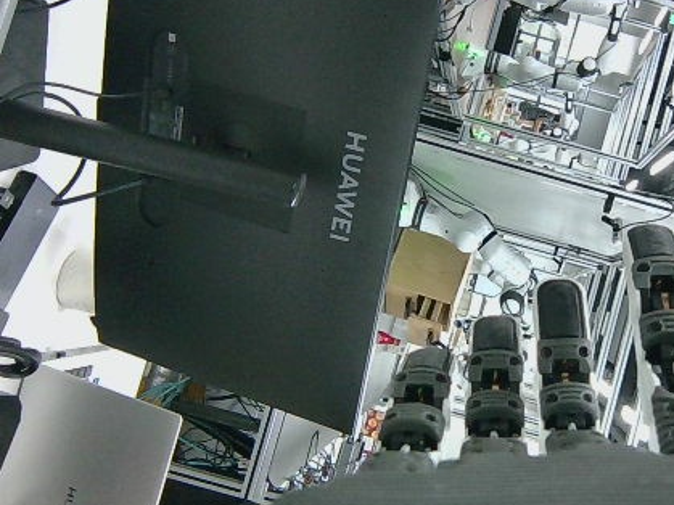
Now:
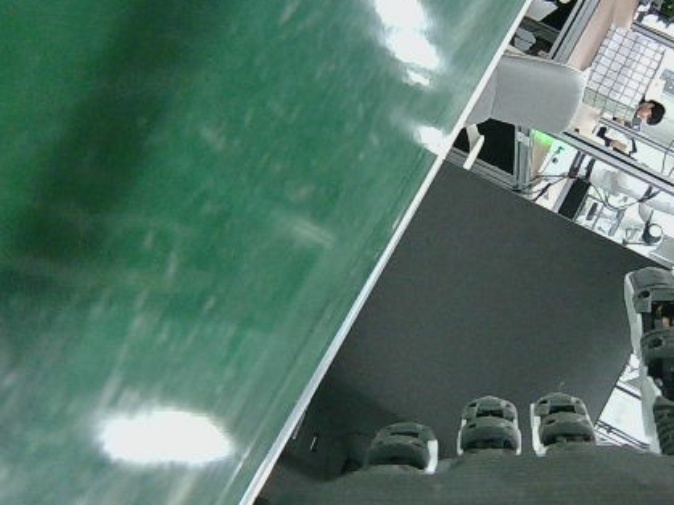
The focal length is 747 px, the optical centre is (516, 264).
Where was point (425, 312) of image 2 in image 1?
out of view
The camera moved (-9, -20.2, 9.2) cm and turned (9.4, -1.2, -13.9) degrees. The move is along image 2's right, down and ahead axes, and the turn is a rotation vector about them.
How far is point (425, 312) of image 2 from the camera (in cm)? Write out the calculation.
Same point in image 1: out of view, so can't triangulate
Depth by eye: about 57.4 cm
